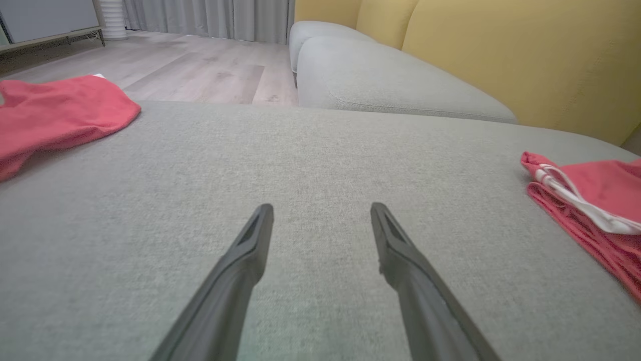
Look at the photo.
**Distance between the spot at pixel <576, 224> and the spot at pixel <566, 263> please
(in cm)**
5.2 cm

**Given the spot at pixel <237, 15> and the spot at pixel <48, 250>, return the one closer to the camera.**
the spot at pixel <48, 250>

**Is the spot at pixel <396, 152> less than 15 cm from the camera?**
no

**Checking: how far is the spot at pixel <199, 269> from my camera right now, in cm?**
14.0 cm

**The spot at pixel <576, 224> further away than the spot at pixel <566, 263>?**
yes

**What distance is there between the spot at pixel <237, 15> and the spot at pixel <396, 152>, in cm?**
352.1 cm

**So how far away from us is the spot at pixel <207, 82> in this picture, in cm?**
156.6 cm

